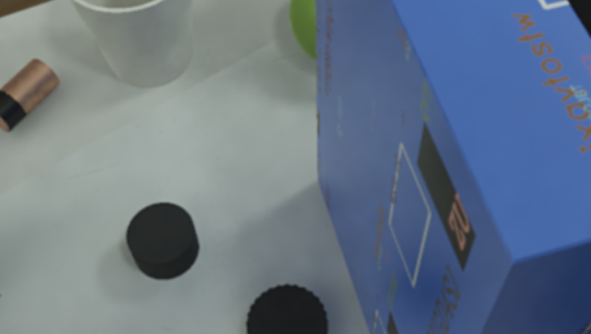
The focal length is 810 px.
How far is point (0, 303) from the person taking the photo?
519mm

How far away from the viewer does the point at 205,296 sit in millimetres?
517

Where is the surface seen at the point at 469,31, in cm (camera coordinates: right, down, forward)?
(5.7, -4.5, 26.5)

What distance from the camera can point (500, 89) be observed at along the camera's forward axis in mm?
252

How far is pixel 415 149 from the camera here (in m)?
0.290

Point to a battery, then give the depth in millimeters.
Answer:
(21,94), 574 millimeters

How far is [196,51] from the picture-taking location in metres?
0.619

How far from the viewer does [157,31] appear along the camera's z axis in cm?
54.2

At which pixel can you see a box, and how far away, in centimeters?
[469, 135], 24.4 centimeters

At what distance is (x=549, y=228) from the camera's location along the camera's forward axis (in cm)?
22.7

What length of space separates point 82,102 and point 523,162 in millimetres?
425

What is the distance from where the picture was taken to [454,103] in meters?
0.250

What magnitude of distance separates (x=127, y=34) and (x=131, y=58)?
0.100ft

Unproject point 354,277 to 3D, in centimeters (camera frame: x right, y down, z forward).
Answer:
(3.6, 6.8, 50.4)
